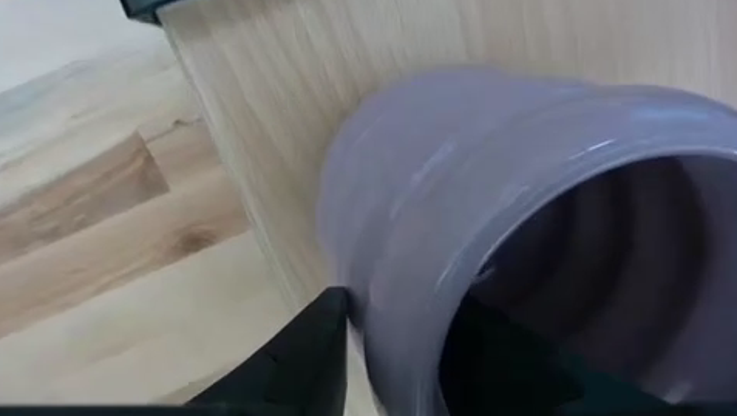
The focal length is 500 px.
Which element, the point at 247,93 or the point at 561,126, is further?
the point at 247,93

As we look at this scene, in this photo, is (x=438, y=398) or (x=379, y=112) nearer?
(x=438, y=398)

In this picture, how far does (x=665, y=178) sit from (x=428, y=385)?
8.3cm

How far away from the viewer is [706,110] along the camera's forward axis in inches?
3.43

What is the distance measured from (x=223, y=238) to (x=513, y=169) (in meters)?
0.26

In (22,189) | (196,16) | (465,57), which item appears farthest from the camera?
(22,189)

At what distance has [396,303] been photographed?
89 mm

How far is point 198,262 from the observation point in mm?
320

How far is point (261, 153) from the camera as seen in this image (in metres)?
0.16

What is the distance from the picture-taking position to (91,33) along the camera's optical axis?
10.55 inches

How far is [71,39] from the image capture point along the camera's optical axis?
10.50 inches

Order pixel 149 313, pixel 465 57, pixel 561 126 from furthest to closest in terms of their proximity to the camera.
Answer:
pixel 149 313, pixel 465 57, pixel 561 126

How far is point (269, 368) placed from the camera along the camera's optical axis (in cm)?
6.7

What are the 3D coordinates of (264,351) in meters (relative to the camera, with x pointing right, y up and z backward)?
(-0.015, -0.021, -0.072)

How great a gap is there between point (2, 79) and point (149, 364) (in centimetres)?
19.8

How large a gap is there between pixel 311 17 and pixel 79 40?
0.608ft

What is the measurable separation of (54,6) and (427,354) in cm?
28.4

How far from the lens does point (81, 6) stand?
263 millimetres

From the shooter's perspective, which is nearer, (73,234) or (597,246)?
(597,246)

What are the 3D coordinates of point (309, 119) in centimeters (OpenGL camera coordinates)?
(-1.9, 2.8, -16.2)

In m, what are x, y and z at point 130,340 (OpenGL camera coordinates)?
(-0.161, -0.090, -0.326)

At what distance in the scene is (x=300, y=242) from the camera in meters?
0.17

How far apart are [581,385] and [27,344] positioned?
1.177ft
